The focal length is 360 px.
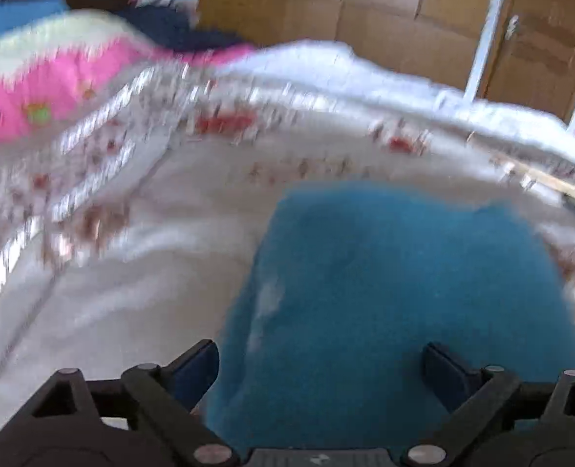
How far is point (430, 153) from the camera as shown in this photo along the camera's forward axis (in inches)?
20.64

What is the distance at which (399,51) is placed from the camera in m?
1.786

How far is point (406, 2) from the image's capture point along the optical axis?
1.606 metres

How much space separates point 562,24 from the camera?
169.8 centimetres

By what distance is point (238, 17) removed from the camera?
1822mm

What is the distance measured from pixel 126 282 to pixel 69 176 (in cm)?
20.8

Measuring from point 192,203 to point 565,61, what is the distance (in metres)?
2.875

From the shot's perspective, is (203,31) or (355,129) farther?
(203,31)

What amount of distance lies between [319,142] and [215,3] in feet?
6.035

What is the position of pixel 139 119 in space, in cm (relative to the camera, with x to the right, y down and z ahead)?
(-22.2, -17.2, 49.6)

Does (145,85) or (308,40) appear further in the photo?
(308,40)

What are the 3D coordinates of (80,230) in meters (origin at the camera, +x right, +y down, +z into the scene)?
(-0.171, -0.006, 0.266)

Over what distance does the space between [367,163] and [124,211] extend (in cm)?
31.0

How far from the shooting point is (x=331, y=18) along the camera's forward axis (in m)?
1.748

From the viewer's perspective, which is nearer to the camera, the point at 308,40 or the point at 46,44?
the point at 46,44

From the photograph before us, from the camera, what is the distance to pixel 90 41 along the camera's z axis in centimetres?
55.4

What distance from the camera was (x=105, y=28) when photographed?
2.055ft

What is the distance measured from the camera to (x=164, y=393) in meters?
0.079

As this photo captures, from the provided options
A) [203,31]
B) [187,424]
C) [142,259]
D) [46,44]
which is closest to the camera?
[187,424]

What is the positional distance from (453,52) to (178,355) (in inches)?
83.81

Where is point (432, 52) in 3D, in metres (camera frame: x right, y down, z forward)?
(0.786, -1.036, 1.750)

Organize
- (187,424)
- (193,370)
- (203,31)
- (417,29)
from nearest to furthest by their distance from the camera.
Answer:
(187,424) → (193,370) → (203,31) → (417,29)
